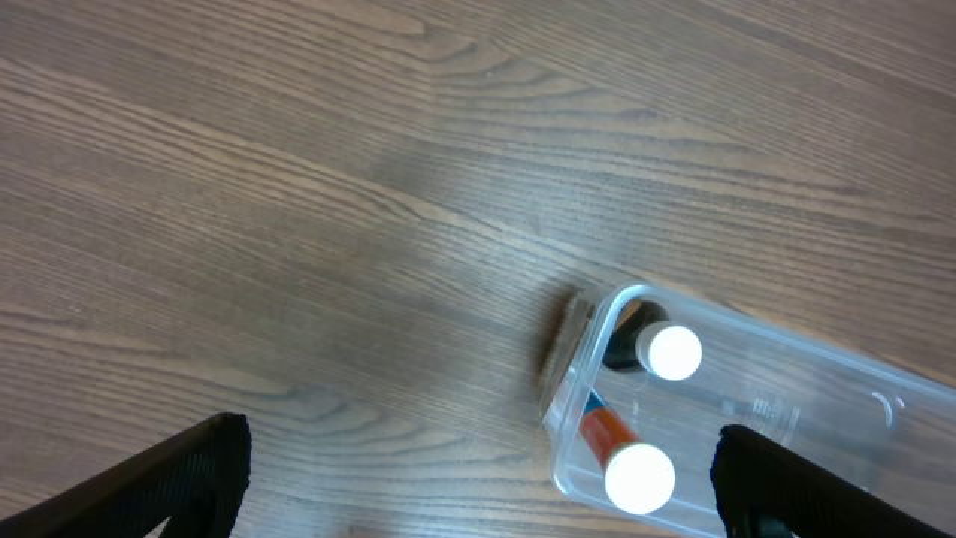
<question>For alignment with the container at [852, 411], would you move the gripper left or right? Tell me briefly.</question>
<answer>Right, that's it.</answer>
<question>What's the range from the camera to the container? Measure in inches. Round it. Tell me briefly.</question>
<answer>The depth is 16 in.</answer>
